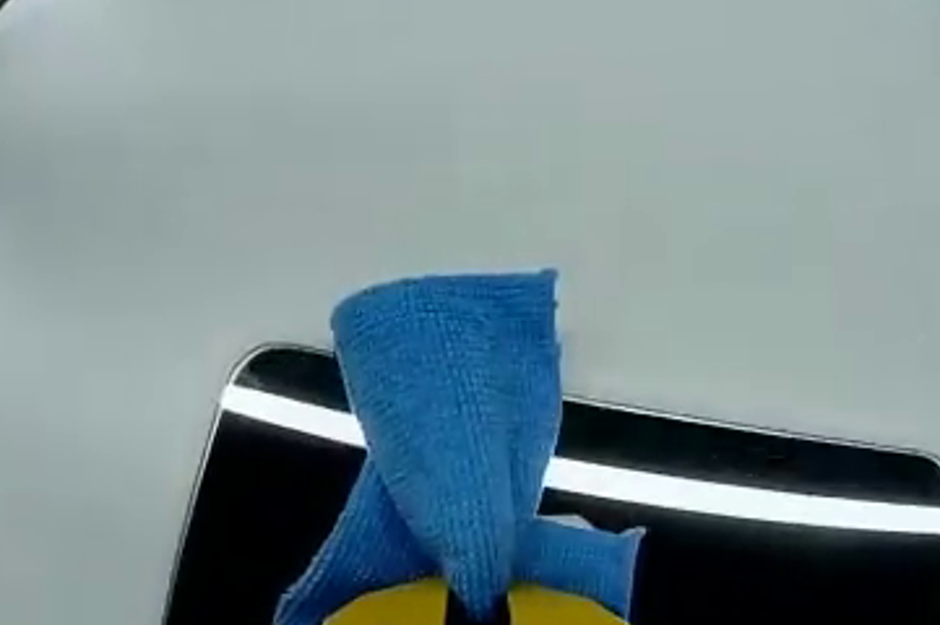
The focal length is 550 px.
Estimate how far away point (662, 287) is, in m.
0.159
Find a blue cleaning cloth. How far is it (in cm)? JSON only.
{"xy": [449, 358], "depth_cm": 11.3}
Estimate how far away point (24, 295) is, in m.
0.198
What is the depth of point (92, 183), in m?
0.214
